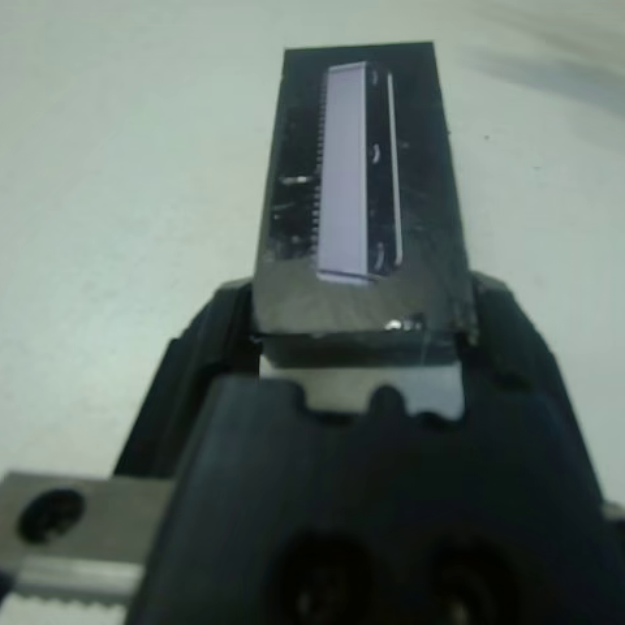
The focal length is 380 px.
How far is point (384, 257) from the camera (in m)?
0.097
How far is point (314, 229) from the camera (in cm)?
10.2
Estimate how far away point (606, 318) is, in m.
0.151
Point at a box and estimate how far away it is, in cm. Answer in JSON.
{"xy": [362, 280], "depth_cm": 9.4}
